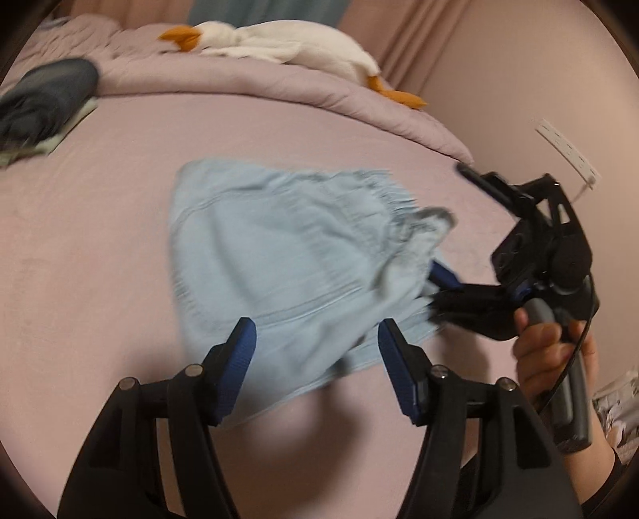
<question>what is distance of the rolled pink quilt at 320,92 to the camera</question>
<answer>About 47.0 cm</answer>
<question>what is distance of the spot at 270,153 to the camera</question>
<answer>About 29.3 cm</answer>
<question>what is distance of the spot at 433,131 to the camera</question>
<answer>About 67.8 cm</answer>
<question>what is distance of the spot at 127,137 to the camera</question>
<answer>About 21.8 cm</answer>
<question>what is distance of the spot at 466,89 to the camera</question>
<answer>About 102.6 cm</answer>
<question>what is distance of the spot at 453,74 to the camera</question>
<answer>About 105.8 cm</answer>
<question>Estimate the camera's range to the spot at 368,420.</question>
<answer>About 13.8 cm</answer>
